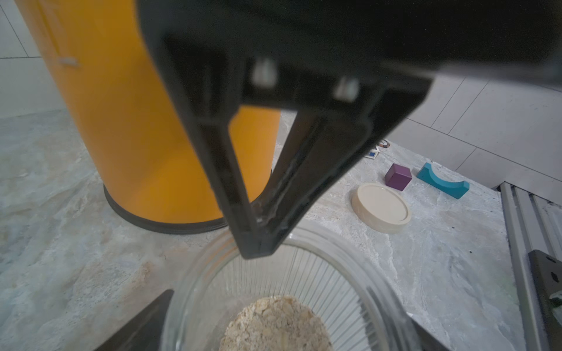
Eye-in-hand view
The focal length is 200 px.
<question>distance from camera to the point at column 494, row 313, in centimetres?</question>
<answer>around 21.0 centimetres</answer>
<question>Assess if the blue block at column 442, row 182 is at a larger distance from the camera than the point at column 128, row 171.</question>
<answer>yep</answer>
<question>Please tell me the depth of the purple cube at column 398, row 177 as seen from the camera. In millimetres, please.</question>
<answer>around 335 millimetres</answer>
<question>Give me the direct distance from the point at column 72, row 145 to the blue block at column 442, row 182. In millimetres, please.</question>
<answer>around 624 millimetres</answer>
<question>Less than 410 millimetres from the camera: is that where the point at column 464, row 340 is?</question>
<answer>yep</answer>
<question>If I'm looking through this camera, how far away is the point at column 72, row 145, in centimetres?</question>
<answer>around 29.1 centimetres</answer>
